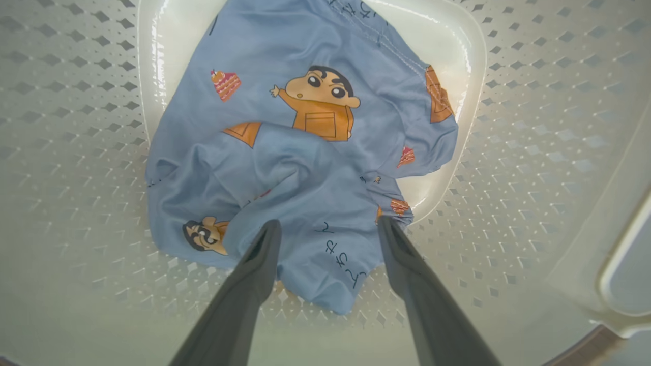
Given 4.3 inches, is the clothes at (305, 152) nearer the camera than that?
No
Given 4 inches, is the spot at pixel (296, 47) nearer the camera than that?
No
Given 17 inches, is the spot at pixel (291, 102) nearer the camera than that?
Yes
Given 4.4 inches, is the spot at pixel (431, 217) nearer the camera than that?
No
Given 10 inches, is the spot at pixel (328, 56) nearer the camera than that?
Yes
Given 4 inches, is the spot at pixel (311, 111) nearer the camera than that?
No
